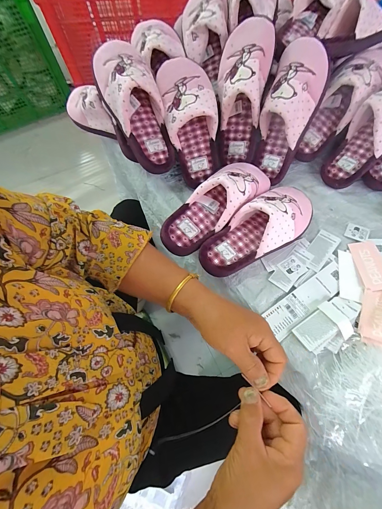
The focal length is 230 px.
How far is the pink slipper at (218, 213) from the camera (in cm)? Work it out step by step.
Edges: (164, 246), (257, 167)
True span across the line of sight ≈ 21.6 cm
Apparent span = sqrt((257 - 164)^2 + (246 - 167)^2) = 122 px
Depth = focal length * true span / apparent span = 230 * 21.6 / 122 = 40.7 cm
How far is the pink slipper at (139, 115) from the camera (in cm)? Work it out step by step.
Edges: (108, 41), (164, 173)
True span across the line of sight ≈ 26.5 cm
Apparent span = sqrt((164 - 108)^2 + (173 - 41)^2) = 143 px
Depth = focal length * true span / apparent span = 230 * 26.5 / 143 = 42.6 cm
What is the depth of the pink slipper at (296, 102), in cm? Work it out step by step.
Edges: (316, 38), (266, 175)
True span across the line of sight ≈ 28.0 cm
Apparent span = sqrt((316 - 266)^2 + (175 - 38)^2) = 146 px
Depth = focal length * true span / apparent span = 230 * 28.0 / 146 = 44.1 cm
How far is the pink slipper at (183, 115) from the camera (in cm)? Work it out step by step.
Edges: (175, 57), (202, 182)
True span across the line of sight ≈ 25.0 cm
Apparent span = sqrt((202 - 175)^2 + (182 - 57)^2) = 128 px
Depth = focal length * true span / apparent span = 230 * 25.0 / 128 = 44.9 cm
